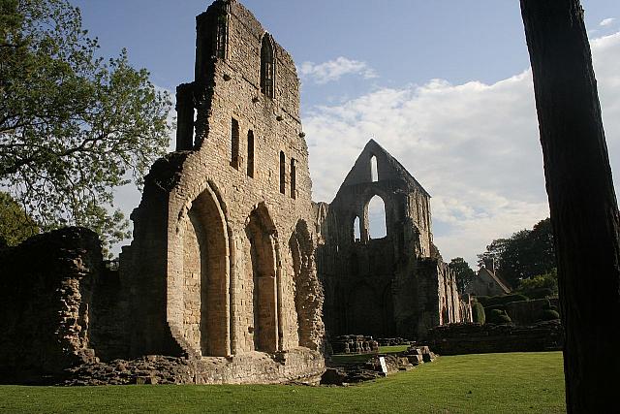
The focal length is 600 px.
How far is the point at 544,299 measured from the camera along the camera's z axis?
4016 centimetres

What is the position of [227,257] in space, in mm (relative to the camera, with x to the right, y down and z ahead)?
(-2154, 1310, 15531)

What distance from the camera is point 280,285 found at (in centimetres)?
1856

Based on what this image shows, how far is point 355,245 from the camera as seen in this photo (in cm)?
4150

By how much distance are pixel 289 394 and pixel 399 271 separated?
27988mm

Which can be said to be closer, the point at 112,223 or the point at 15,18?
the point at 15,18

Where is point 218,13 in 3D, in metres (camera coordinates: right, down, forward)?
(-2.61, -5.53, 17.05)

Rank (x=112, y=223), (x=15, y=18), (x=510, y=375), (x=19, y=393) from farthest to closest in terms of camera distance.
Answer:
(x=112, y=223) → (x=15, y=18) → (x=510, y=375) → (x=19, y=393)

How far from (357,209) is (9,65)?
1095 inches

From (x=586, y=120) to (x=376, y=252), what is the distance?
3675 cm

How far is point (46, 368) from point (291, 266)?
9504 millimetres

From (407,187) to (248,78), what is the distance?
24827 millimetres

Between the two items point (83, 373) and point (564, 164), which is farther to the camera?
point (83, 373)

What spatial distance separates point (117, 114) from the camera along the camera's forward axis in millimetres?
18797

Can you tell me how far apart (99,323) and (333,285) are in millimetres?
28544

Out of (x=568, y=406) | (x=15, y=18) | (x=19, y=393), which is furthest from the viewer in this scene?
(x=15, y=18)

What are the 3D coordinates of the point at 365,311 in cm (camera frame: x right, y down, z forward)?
(375, 705, 4025)

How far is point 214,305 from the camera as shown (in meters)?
15.2

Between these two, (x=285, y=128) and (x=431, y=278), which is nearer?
(x=285, y=128)

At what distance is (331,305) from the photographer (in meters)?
39.5

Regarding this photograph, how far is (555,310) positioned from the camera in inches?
1388

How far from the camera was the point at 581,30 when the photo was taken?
4.55m

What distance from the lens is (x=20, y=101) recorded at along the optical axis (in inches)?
673
